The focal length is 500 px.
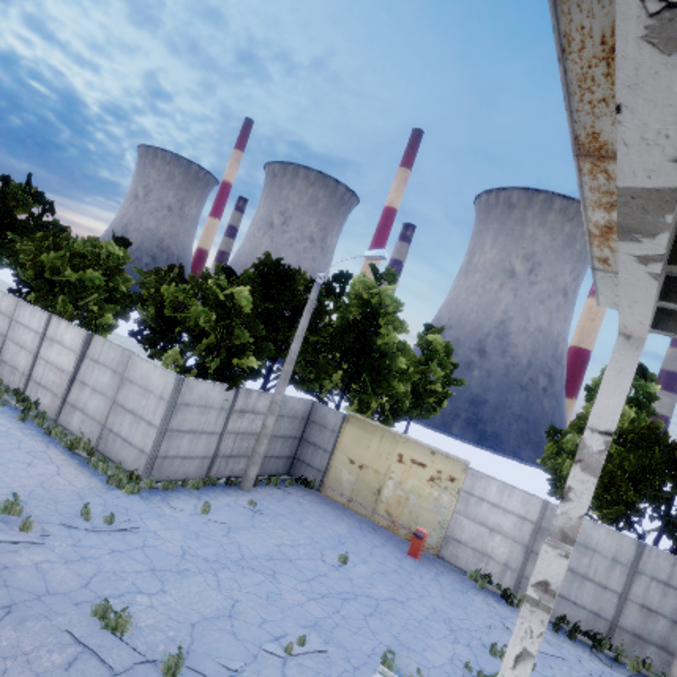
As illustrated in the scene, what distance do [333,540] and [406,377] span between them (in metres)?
10.6

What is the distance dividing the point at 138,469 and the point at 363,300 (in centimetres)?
1537

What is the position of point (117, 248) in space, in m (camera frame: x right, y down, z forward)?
(-10.27, -4.16, 22.98)

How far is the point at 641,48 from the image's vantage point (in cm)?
196

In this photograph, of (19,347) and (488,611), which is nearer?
(488,611)

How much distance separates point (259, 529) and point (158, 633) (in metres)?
6.81

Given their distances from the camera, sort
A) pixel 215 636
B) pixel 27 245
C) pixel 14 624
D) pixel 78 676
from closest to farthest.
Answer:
1. pixel 78 676
2. pixel 14 624
3. pixel 215 636
4. pixel 27 245

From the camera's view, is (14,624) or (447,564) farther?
(447,564)

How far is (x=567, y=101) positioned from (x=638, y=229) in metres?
1.03

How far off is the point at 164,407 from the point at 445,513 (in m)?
11.5

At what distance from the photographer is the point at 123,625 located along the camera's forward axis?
8.95 m

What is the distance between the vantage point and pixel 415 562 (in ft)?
60.4

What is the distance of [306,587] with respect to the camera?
13.4m

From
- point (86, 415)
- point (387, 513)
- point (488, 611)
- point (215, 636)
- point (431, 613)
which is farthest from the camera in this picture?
point (387, 513)

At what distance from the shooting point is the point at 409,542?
806 inches

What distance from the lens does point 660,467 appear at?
19.7 metres

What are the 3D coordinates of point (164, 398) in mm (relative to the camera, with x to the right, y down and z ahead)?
(-5830, 2009, 16618)

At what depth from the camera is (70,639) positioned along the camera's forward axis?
843 cm

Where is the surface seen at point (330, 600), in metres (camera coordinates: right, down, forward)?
(-0.23, 6.90, 13.24)

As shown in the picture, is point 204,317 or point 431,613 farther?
point 204,317

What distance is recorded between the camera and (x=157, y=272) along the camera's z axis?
76.9ft

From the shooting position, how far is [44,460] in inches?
605

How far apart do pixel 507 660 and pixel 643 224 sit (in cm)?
543
